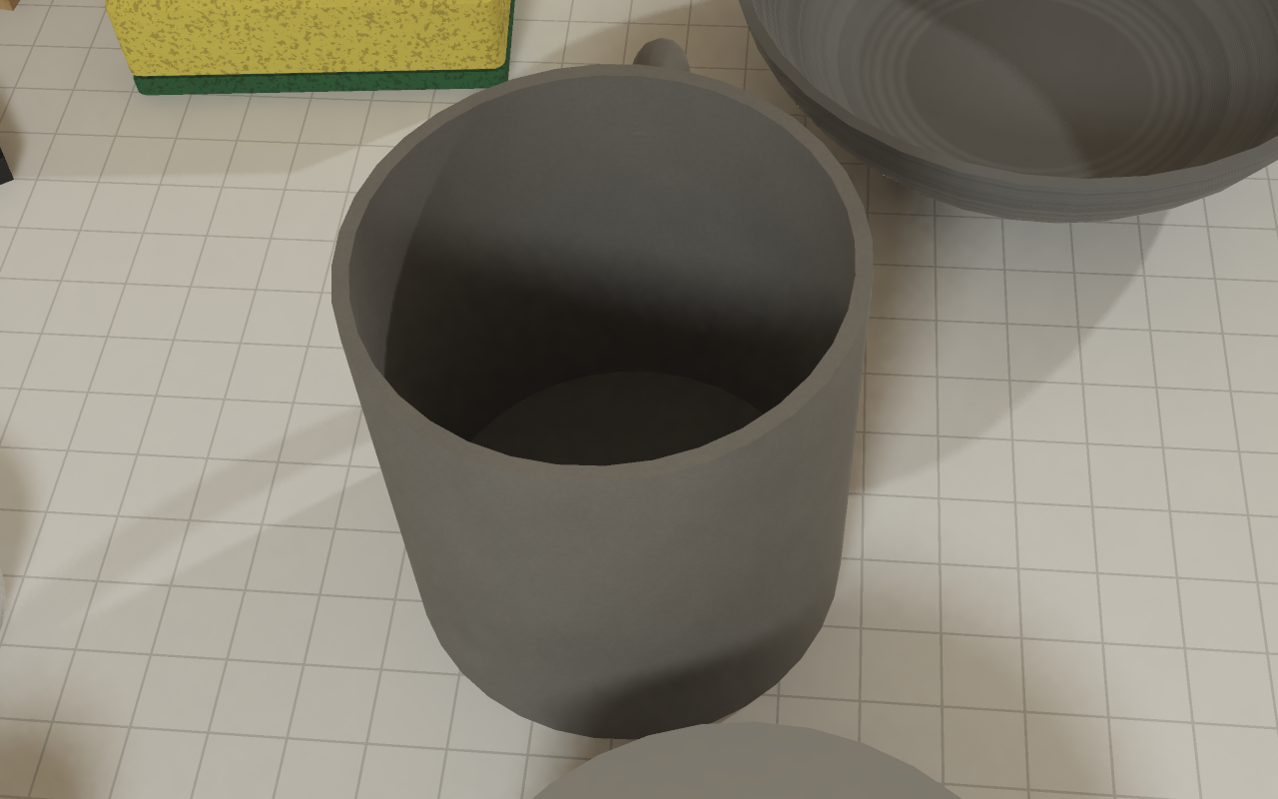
Pixel (x=824, y=395) is how far from the camera, in m? Just the number. 0.264
I'd like the distance from the camera to the mug at (x=611, y=344). Use m. Just the number. 0.371
Depth to pixel (x=724, y=695), please. Use m. Just the number. 0.325
Pixel (x=1248, y=276) or pixel (x=347, y=251), farther from camera? pixel (x=1248, y=276)
Pixel (x=598, y=490) — depth, in m? Just the number. 0.255
